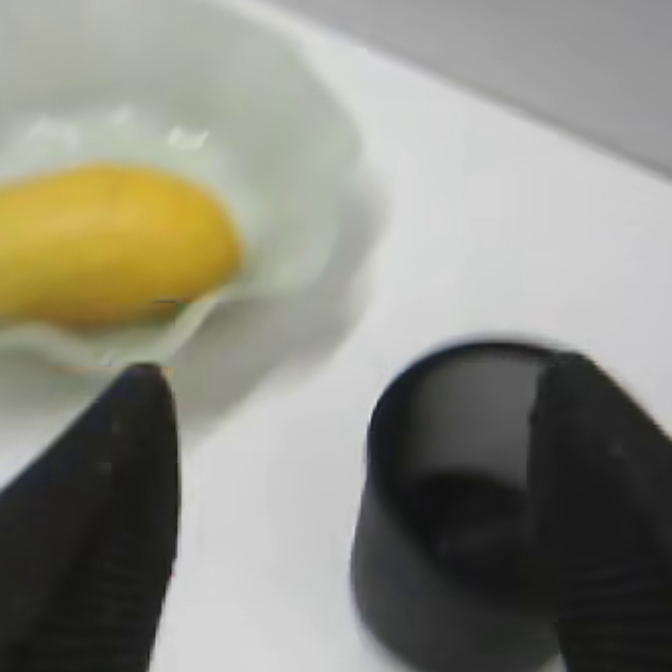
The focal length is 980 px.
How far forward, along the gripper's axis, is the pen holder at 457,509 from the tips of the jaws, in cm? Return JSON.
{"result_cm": 15.2}
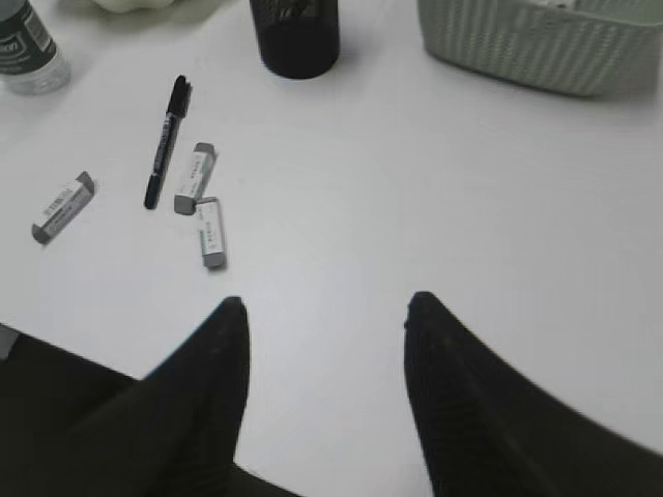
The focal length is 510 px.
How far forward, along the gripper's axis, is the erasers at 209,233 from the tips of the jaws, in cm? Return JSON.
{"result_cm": 23.6}
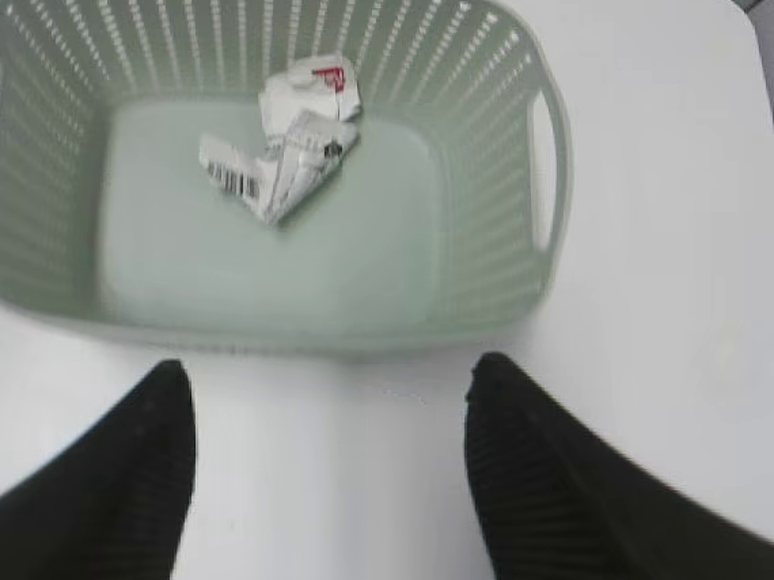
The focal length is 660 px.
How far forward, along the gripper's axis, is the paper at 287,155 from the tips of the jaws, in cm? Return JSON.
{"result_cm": 18.7}
